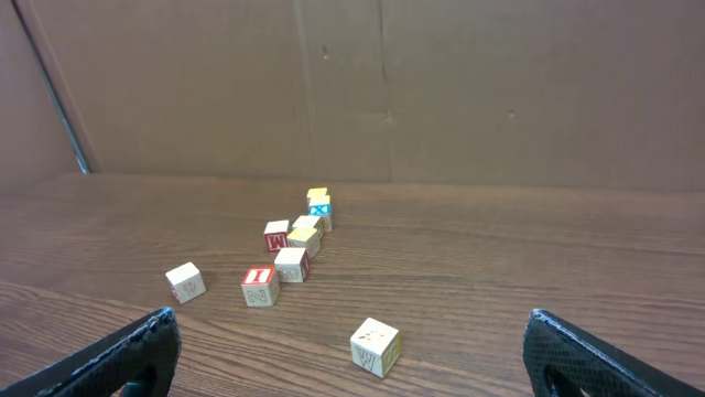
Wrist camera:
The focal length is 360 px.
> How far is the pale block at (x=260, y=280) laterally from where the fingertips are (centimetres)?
The side offset from the fingertips to the pale block at (x=260, y=280) works out to 9.5cm left.
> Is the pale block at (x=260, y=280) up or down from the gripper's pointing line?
In the gripper frame, the vertical direction toward the pale block at (x=260, y=280) is down.
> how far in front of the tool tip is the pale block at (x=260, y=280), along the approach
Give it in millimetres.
Depth-wise, along the approach, the pale block at (x=260, y=280) lies in front of the fingers by 233mm.
